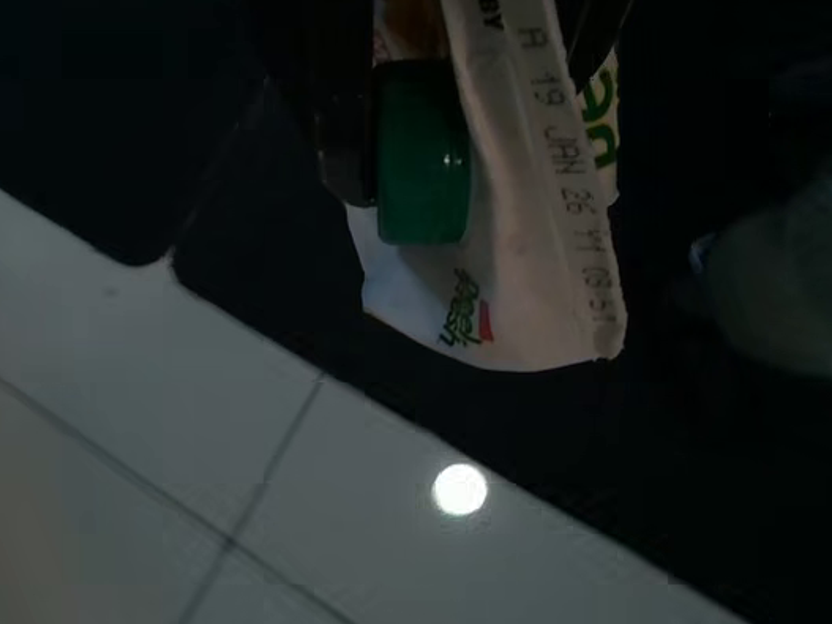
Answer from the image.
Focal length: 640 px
Q: Let me know the depth of the green cap. A rough figure will do.
A: 8 cm
Q: 2.4 cm of clearance, enough for the green cap?
A: Yes
Q: How far does the camera sit from the carton? A rough figure will do.
A: 7 cm
